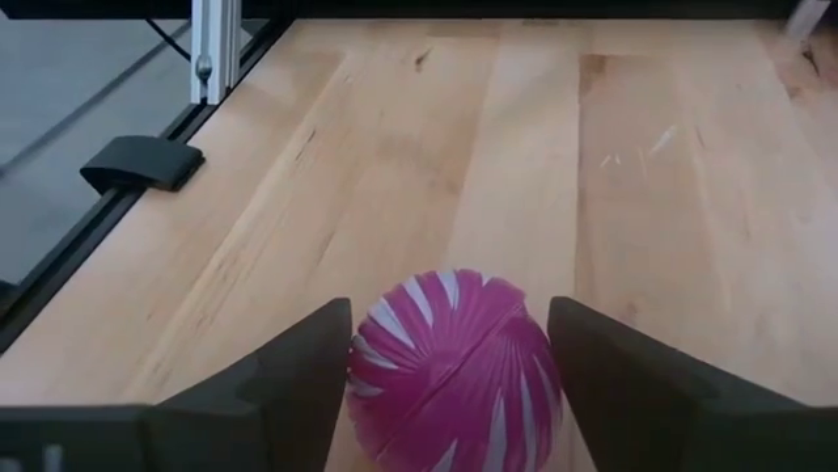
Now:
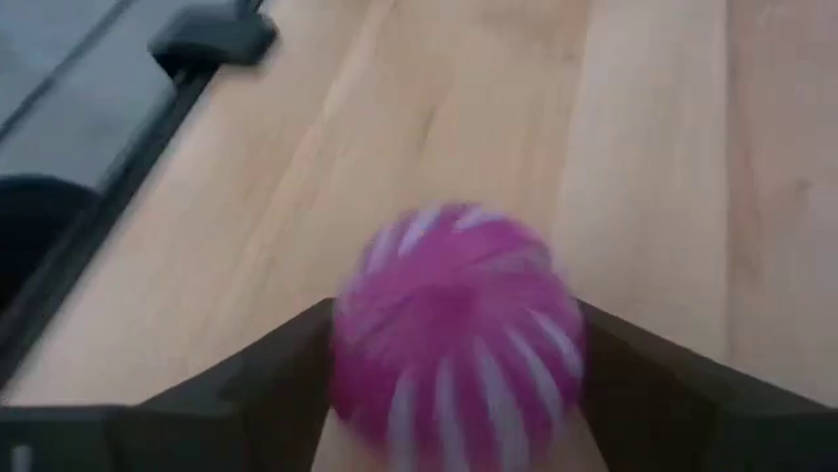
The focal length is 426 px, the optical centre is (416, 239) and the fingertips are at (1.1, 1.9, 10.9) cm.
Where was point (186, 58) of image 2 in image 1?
[117, 178]
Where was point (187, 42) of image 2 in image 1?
[117, 170]
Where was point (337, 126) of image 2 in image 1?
[251, 235]
